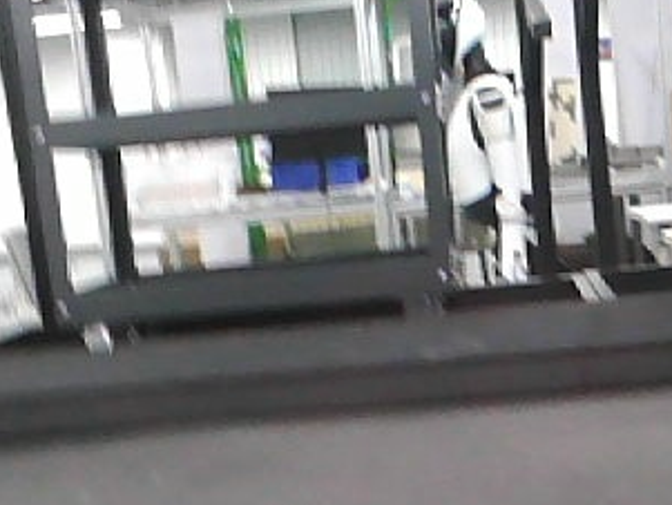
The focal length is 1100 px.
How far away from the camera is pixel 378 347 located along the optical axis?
1.02 m

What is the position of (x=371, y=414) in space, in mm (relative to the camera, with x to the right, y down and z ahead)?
(33, 150, 1014)

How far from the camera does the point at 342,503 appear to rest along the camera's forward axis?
78.8cm

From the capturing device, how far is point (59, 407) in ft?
3.55

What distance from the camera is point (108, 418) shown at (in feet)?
3.52

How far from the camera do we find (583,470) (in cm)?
79.0

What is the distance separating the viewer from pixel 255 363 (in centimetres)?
104.0

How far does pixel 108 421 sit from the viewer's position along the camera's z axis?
3.525 ft

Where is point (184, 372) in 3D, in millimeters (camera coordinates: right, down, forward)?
(-143, 114, 1052)

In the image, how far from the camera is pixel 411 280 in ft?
5.49

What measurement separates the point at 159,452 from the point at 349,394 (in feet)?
0.59

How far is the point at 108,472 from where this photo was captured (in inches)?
37.02

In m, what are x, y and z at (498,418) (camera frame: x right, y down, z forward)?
(0.141, 0.145, 0.946)

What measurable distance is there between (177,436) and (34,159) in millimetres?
857
